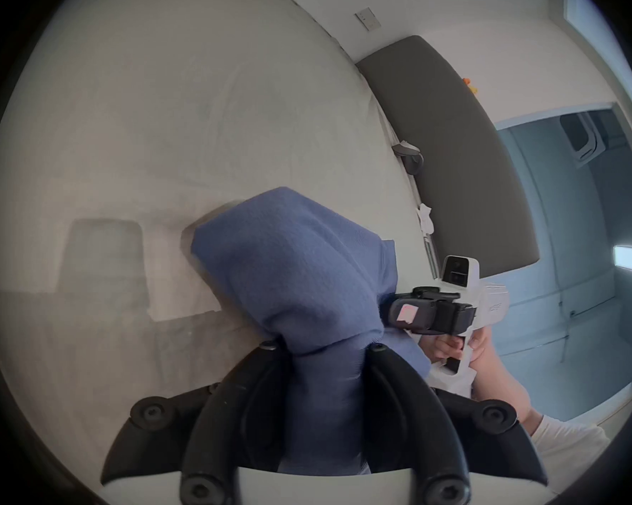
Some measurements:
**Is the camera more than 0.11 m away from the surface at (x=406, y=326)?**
Yep.

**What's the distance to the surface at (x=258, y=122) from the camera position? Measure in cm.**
14.9 cm.

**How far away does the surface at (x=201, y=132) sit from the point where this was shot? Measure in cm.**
10.5 cm.

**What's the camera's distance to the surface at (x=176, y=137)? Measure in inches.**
3.6 in.

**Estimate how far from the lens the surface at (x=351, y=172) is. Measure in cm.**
27.9 cm.

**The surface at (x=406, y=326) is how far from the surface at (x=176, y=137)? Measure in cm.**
24.9 cm.

